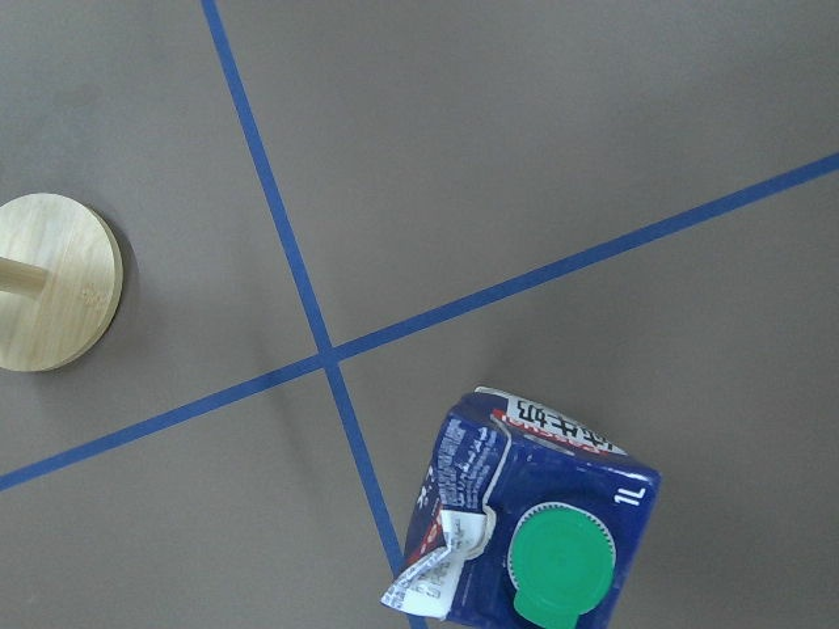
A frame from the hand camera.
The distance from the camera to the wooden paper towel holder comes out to 0.425 m.
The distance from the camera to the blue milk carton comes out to 0.199 m.
